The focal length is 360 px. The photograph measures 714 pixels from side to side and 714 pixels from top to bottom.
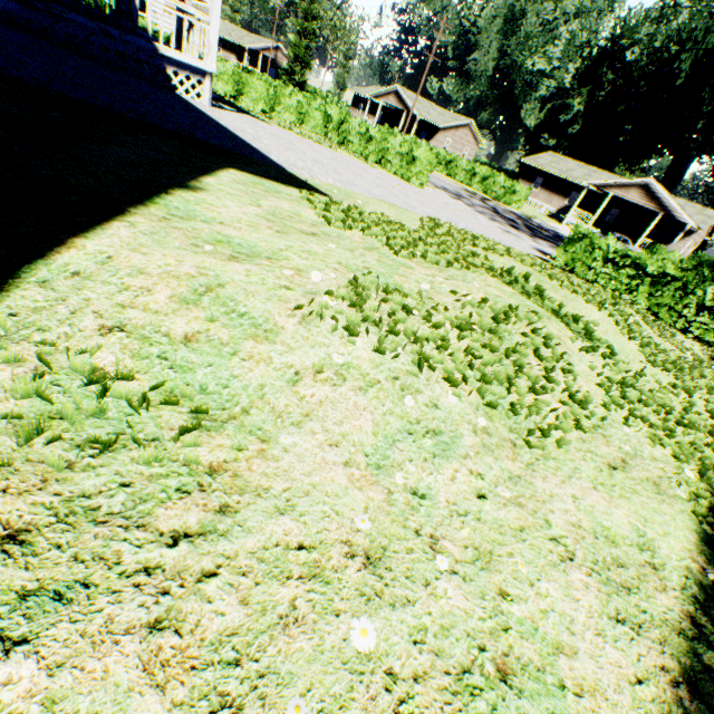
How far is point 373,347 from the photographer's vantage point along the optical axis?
2.36 meters

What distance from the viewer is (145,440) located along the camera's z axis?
1.59 metres

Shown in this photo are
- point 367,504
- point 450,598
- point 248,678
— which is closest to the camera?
point 248,678

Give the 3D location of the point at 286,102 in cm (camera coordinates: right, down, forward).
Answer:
(-469, -1687, 2362)

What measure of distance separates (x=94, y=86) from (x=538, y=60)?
8770 centimetres

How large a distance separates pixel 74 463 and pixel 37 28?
12817 millimetres

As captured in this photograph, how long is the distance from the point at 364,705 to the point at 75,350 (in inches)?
77.3

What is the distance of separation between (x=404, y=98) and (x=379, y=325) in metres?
55.9

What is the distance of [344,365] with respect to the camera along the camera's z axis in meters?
2.24

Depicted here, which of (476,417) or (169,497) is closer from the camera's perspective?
(169,497)

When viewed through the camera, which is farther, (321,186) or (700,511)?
(321,186)

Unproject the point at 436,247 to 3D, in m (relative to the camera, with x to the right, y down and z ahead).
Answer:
(1.08, -1.49, 4.83)

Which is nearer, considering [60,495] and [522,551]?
[60,495]

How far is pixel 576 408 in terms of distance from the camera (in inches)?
130

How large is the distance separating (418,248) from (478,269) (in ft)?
2.90

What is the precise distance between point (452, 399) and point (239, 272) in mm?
1723

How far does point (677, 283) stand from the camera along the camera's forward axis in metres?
13.8

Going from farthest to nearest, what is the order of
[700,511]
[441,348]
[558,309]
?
[558,309]
[700,511]
[441,348]

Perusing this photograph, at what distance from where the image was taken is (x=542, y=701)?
1.33m

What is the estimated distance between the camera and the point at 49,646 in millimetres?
974

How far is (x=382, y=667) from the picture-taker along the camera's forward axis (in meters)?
1.22

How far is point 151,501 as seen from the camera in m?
1.38

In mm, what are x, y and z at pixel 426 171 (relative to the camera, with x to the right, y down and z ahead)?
(4279, -11398, 21906)
